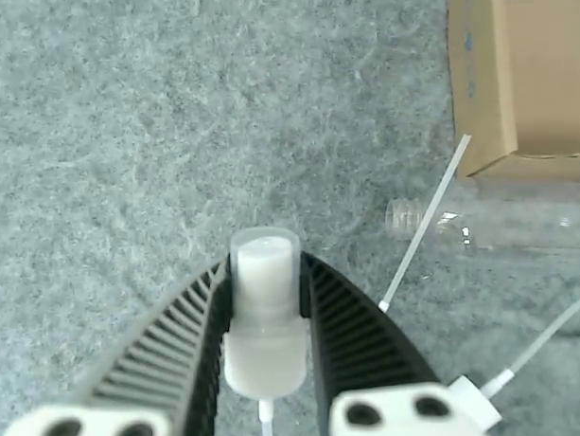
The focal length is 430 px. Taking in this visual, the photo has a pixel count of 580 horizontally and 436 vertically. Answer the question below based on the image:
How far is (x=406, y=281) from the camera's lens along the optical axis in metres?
0.203

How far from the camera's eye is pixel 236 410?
0.654ft

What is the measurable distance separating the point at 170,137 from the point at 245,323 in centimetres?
13.5

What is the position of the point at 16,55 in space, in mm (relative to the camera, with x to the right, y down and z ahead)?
(-159, -95, 250)

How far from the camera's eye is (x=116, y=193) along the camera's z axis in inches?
8.85

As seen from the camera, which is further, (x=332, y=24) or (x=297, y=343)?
(x=332, y=24)

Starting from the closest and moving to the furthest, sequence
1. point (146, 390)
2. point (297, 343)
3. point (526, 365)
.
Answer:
point (146, 390) → point (297, 343) → point (526, 365)

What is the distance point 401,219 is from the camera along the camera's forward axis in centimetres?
21.2

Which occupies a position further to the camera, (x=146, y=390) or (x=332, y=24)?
(x=332, y=24)

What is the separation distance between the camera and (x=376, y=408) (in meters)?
0.074

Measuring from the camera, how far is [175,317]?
0.104 m

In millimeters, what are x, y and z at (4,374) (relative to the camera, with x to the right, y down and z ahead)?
(-140, 77, 208)

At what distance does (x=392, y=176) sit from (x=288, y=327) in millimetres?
118

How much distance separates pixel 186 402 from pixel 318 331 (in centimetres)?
3.5

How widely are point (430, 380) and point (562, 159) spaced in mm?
139

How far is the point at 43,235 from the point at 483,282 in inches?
8.75

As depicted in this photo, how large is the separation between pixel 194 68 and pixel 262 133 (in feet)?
0.175

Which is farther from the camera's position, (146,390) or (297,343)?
(297,343)

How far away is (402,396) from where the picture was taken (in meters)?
0.076

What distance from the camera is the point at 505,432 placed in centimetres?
19.1

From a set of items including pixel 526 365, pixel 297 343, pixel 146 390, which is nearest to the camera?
pixel 146 390

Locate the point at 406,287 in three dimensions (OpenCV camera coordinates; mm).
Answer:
(55, 33, 203)

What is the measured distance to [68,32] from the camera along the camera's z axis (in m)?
0.251
